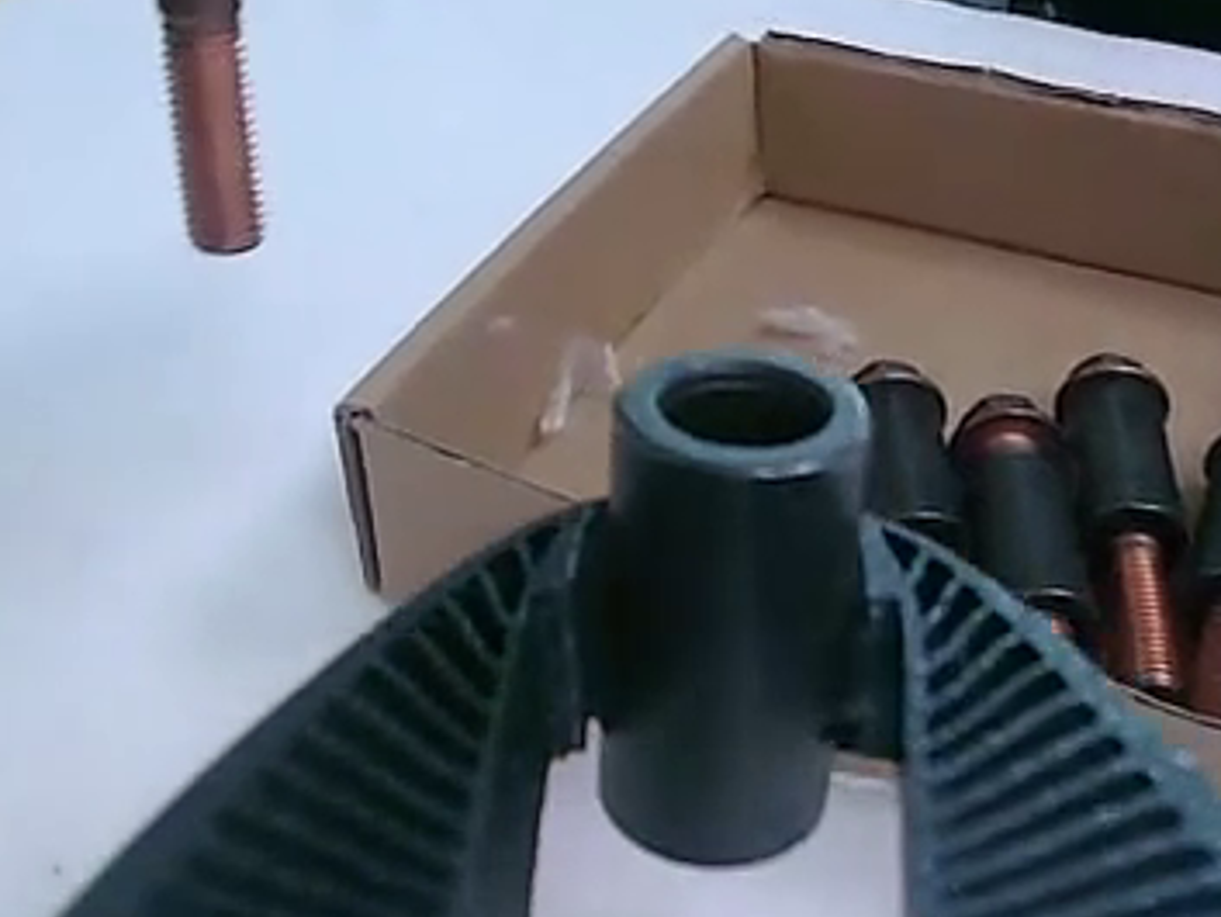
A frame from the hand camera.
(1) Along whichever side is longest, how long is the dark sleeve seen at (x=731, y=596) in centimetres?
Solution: Probably 4.2 centimeters.
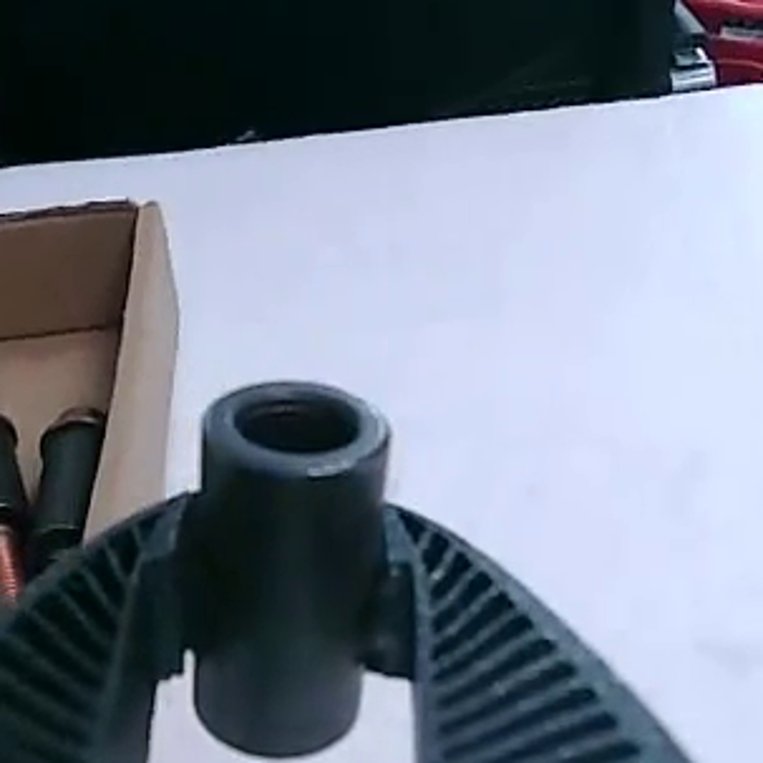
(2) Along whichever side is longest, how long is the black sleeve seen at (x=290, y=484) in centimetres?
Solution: Probably 4.2 centimeters.
